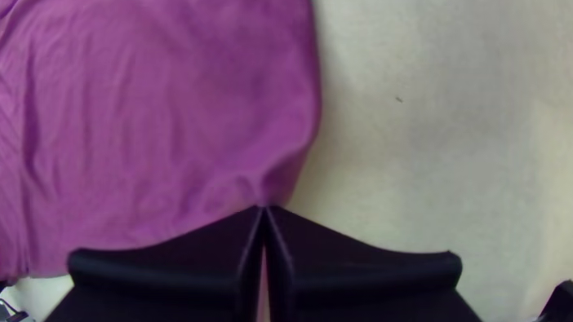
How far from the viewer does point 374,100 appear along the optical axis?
0.124 metres

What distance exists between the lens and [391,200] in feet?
0.429

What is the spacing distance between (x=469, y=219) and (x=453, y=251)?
20mm

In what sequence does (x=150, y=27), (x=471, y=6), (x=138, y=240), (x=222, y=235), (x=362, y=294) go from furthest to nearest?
(x=138, y=240) > (x=150, y=27) > (x=471, y=6) > (x=222, y=235) > (x=362, y=294)

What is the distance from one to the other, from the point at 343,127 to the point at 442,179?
5.7cm

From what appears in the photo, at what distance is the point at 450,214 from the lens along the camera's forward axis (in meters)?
0.125

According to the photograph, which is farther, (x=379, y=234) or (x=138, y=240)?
(x=138, y=240)

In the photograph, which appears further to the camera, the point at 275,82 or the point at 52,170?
the point at 52,170

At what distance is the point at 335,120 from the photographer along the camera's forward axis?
0.423ft

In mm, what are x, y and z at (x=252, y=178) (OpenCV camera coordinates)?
(-16, 8, 129)

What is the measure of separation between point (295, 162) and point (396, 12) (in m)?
0.087

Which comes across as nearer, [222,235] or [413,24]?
[222,235]

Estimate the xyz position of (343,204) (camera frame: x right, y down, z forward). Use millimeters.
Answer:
(28, 22, 136)

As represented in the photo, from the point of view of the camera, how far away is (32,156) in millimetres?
175

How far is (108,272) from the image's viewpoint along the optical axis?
0.036 m

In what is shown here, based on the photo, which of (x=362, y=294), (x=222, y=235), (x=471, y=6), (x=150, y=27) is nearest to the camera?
(x=362, y=294)

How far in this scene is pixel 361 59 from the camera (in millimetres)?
121

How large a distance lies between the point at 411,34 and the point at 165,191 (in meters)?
0.154

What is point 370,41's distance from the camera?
11.8cm

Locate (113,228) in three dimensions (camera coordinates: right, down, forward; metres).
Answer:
(-0.119, 0.050, 0.165)

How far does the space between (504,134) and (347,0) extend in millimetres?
106

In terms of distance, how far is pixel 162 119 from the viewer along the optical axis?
141mm

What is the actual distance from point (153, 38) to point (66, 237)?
189mm
